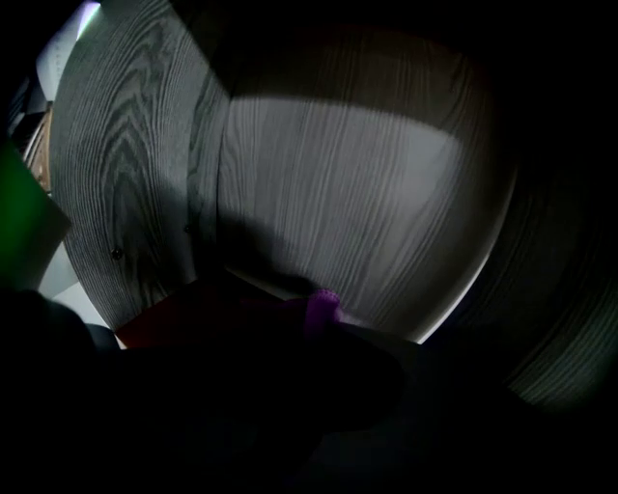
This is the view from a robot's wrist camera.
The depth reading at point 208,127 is 8.8 centimeters.
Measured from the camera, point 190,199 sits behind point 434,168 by 3.3 centimeters.
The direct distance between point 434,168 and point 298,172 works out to 9.4 centimeters.
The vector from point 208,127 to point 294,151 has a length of 8.2 centimeters.
